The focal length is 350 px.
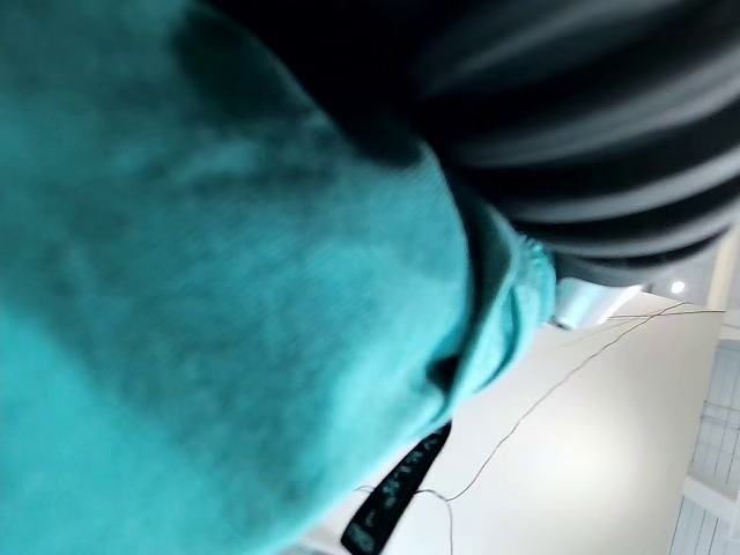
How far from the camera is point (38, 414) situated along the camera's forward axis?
0.145ft

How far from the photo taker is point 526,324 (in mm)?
90

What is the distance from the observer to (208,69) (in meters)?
0.052

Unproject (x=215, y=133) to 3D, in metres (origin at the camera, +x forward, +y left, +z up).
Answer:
(0.050, 0.023, 0.022)

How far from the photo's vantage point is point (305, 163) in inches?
2.13

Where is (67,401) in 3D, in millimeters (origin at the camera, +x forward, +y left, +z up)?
(46, 41, -15)

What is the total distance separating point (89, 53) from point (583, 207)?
8.5 cm

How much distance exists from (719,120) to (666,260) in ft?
0.145

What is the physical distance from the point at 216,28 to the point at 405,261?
46 millimetres

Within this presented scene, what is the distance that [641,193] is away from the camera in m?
0.067

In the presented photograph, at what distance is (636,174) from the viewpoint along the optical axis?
65 millimetres

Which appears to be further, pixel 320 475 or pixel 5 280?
pixel 320 475

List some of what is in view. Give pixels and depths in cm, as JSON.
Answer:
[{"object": "teal cloth", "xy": [195, 301], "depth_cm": 5.0}]

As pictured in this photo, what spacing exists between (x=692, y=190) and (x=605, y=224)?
16 mm

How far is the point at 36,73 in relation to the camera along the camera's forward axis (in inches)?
1.65

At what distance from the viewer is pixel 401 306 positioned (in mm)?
64
